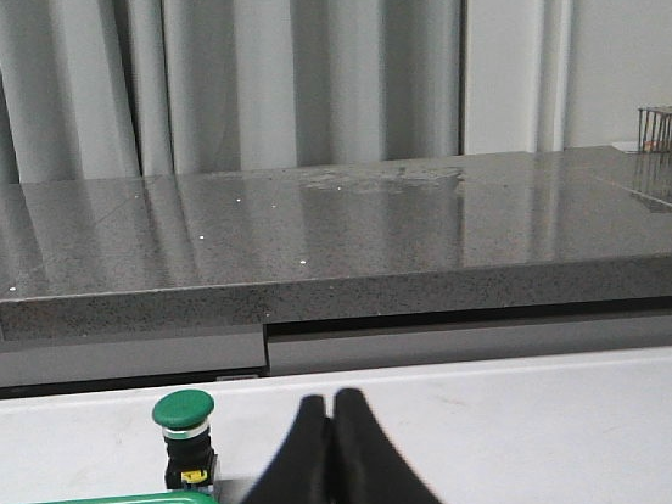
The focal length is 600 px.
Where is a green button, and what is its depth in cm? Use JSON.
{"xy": [182, 409], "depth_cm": 38.0}
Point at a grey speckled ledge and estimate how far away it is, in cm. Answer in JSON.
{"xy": [108, 257], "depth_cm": 62.8}
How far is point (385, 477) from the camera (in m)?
0.082
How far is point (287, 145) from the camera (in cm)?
111.0
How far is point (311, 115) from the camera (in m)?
1.115
